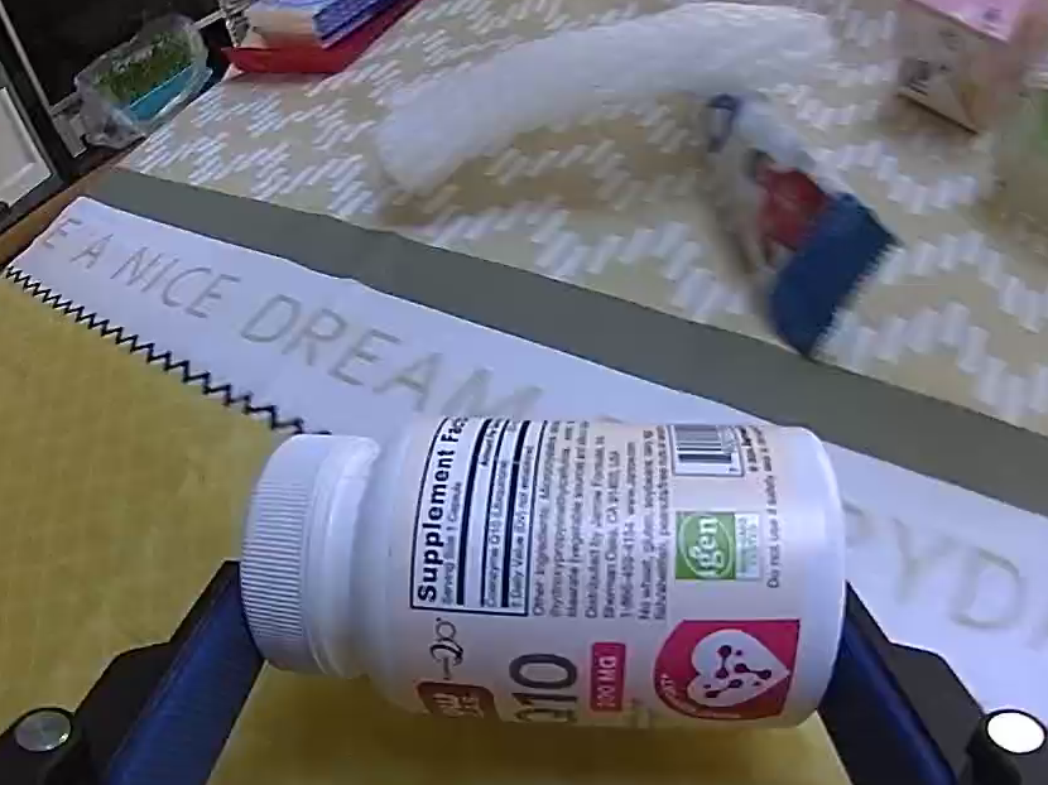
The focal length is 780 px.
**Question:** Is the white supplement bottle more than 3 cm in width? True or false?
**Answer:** true

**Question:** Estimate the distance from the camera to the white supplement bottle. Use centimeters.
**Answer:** 9.6 cm

